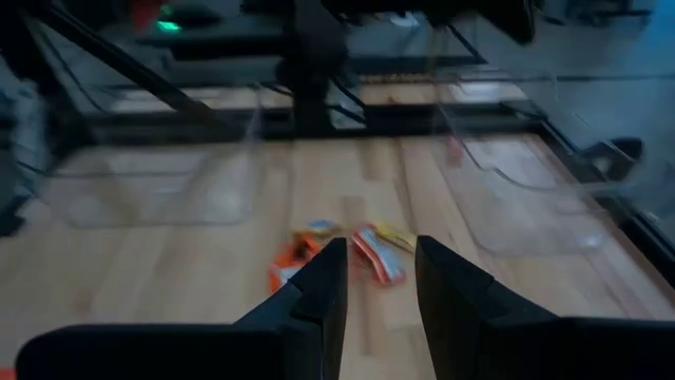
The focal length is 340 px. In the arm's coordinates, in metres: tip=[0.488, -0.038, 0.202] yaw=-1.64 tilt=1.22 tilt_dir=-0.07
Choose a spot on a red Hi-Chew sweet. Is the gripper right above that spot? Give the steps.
Red Hi-Chew sweet: at (390, 274)
Spot straight below the gripper: below the picture
Offset right in the picture ≈ 0.037 m
Offset up in the picture ≈ 0.131 m
Picture right, in the arm's axes = (cos(yaw), sin(yaw)) = (cos(-1.64), sin(-1.64)) = (-0.069, -0.998)
Picture up, in the arm's axes = (-sin(yaw), cos(yaw)) = (0.998, -0.069)
Move = offset right * picture right + offset up * picture up = 0.037 * (-0.069, -0.998) + 0.131 * (0.998, -0.069) = (0.128, -0.046) m
New position = tip + move = (0.488, -0.038) + (0.128, -0.046) = (0.616, -0.084) m
Distance to move = sqrt(0.128^2 + (-0.046)^2) = 0.136 m
Lined up (within 0.02 m)? 0.136 >= 0.02, so no
